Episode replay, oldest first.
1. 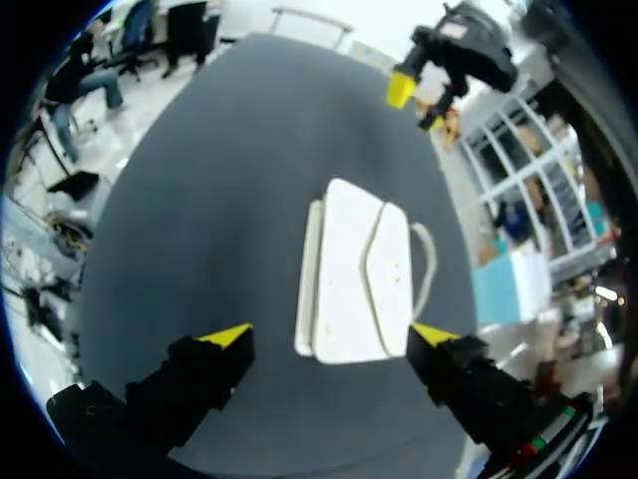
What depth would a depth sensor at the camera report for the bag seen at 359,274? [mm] 219 millimeters
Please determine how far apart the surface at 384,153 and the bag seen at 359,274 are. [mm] 313 millimeters
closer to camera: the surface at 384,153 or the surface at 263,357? the surface at 263,357
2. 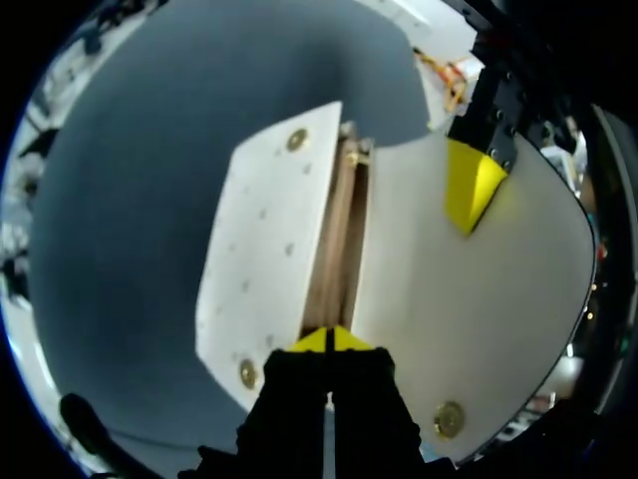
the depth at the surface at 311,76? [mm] 248 millimeters
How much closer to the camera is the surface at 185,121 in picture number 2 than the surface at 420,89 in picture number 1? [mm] 1979 millimeters
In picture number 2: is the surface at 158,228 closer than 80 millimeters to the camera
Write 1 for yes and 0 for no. 0
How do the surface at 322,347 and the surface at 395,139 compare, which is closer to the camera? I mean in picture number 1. the surface at 322,347
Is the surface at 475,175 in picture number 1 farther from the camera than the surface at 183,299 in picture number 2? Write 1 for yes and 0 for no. 1
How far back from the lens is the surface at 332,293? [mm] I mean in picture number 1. 201 millimeters
